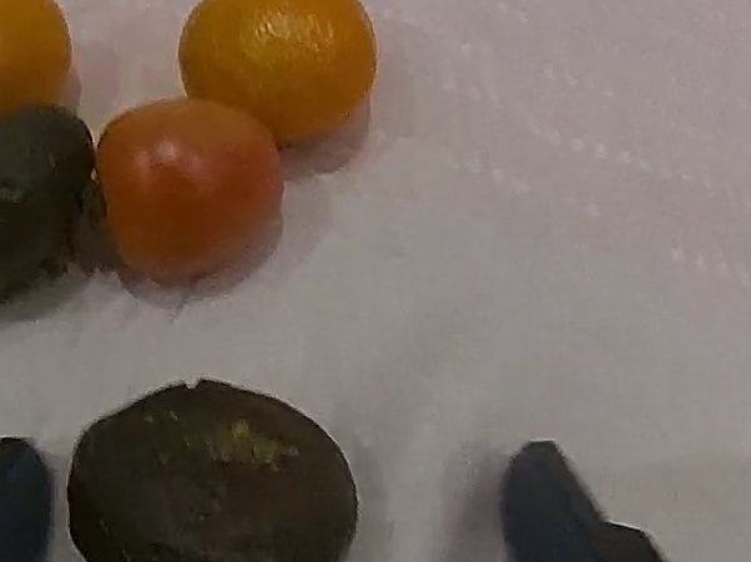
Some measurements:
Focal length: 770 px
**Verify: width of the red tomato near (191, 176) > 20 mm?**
Yep

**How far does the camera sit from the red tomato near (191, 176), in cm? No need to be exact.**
Somewhere near 13 cm.

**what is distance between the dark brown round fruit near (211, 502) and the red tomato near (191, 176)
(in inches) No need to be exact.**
About 2 in apart.

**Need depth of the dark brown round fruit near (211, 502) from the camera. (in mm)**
The dark brown round fruit near (211, 502) sits about 89 mm away.

